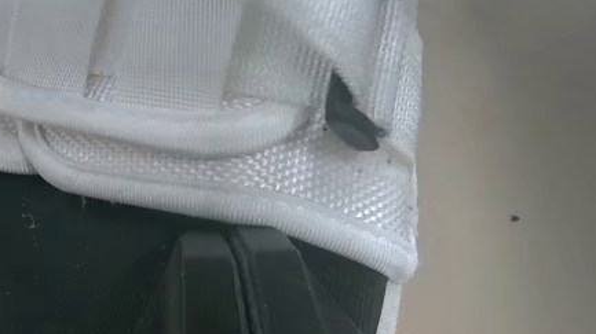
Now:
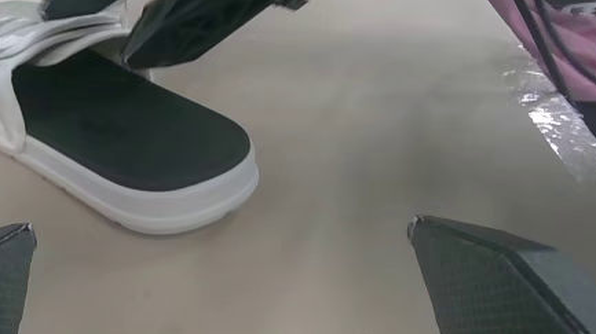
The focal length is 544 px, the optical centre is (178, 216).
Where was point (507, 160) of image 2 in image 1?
out of view
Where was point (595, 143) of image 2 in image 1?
out of view
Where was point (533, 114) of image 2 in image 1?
out of view
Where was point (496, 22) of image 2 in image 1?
out of view
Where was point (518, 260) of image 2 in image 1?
on the gripper
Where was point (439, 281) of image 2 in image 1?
on the gripper
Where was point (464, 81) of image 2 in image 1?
out of view
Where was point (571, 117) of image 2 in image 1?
out of view
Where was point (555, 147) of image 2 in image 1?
out of view
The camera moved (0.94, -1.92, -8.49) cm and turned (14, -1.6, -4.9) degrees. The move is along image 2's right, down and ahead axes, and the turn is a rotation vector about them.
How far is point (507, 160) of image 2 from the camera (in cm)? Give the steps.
Match in image 1: out of view, so can't triangulate
Depth ≈ 29.0 cm
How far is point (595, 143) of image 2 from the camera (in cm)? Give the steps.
Match in image 1: out of view, so can't triangulate
Depth ≈ 30.0 cm
